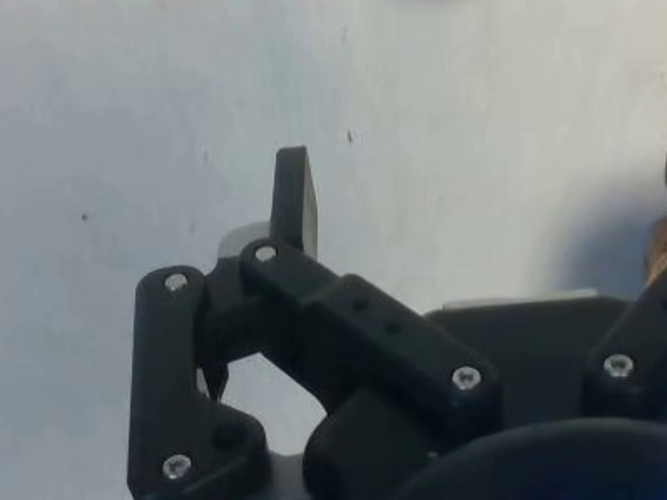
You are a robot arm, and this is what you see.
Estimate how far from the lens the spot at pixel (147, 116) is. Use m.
0.396 m

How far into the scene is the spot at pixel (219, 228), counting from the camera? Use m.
0.428 m

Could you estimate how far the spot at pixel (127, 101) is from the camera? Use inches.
15.4 in

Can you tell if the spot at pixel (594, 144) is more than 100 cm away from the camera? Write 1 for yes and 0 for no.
0

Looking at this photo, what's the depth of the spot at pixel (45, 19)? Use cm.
37.1 cm

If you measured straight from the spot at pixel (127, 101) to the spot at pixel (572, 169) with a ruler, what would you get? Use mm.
182 mm

